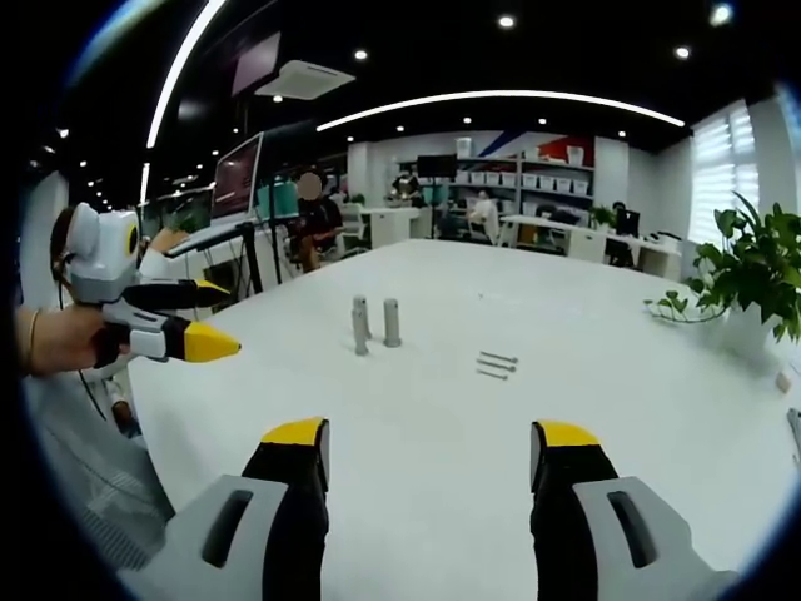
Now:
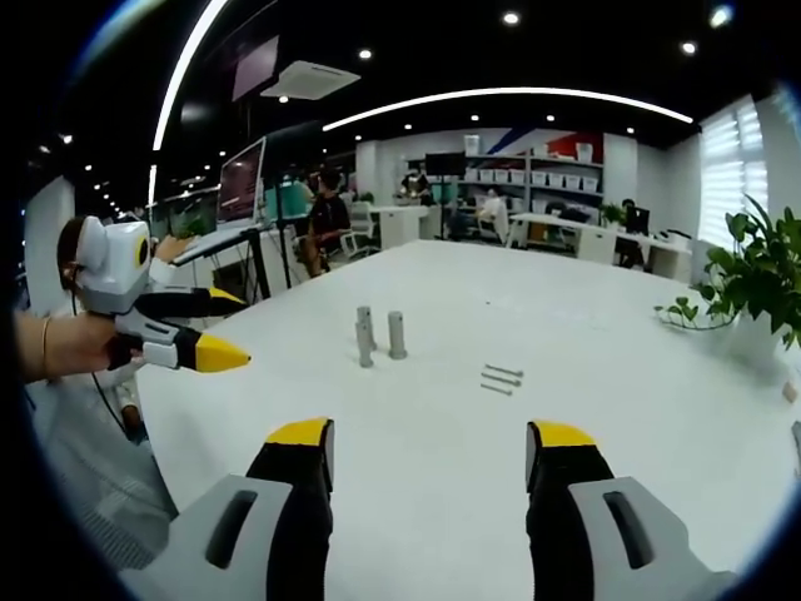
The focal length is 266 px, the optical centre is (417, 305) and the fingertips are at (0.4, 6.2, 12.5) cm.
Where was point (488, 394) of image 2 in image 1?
[483, 379]
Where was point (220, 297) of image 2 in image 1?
[208, 287]
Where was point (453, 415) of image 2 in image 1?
[450, 400]
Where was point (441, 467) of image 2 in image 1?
[439, 452]
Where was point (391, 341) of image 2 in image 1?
[386, 329]
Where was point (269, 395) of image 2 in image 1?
[262, 384]
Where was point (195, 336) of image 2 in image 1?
[184, 324]
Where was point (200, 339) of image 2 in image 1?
[189, 327]
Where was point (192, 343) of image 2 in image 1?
[180, 331]
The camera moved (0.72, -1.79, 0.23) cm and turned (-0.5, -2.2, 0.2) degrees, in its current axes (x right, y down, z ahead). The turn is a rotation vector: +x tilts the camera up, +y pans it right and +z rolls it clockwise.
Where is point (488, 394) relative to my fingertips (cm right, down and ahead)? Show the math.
Match in image 1: (483, 379)
Lens distortion: too large to triangulate
Depth by eye ≈ 29.1 cm
Right of the camera ≈ 8.3 cm
Down from the camera ≈ 10.4 cm
From the fingertips = (right, down, depth) - fingertips = (8.3, 10.4, 29.1) - (0.4, 6.2, 12.5) = (7.9, 4.2, 16.6) cm
Between the fingers? no
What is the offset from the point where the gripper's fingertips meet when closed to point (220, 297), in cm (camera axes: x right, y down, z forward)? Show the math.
Match in image 1: (208, 287)
Lens distortion: too large to triangulate
Depth by eye ≈ 23.3 cm
Right of the camera ≈ -21.6 cm
Down from the camera ≈ -0.9 cm
From the fingertips = (right, down, depth) - fingertips = (-21.6, -0.9, 23.3) - (0.4, 6.2, 12.5) = (-22.0, -7.1, 10.8) cm
Between the fingers? no
